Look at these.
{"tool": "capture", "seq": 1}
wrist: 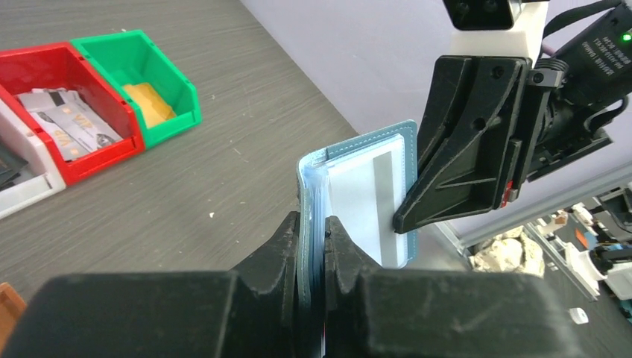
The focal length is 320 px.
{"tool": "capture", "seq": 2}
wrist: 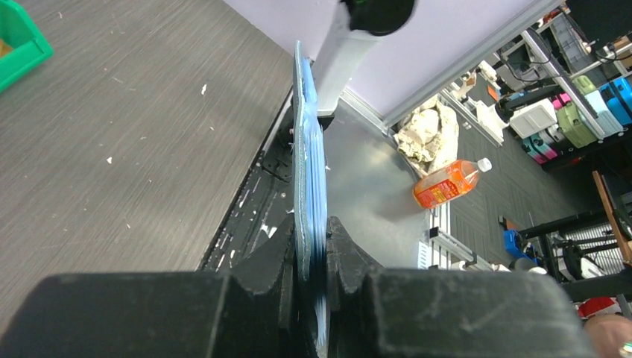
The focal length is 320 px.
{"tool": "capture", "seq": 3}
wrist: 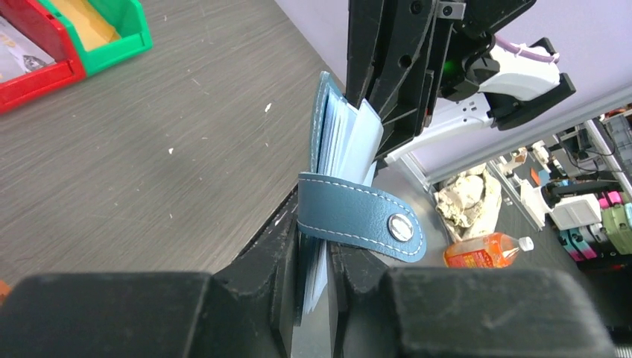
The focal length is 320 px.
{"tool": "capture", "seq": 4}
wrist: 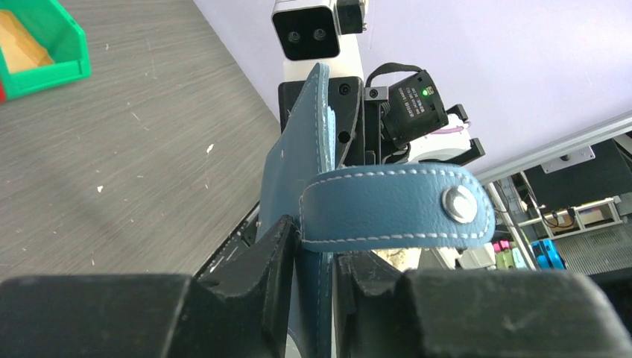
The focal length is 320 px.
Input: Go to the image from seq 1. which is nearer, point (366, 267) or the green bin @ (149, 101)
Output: point (366, 267)
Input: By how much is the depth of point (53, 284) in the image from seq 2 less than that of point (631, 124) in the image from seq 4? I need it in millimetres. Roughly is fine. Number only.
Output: 626
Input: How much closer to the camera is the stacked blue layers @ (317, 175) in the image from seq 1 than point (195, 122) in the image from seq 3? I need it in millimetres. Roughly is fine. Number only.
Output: 413
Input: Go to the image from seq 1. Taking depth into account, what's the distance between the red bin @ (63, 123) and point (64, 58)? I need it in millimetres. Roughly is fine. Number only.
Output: 97
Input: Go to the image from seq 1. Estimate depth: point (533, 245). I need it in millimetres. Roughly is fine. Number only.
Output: 940
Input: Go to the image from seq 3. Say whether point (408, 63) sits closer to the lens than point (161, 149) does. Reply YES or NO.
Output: YES
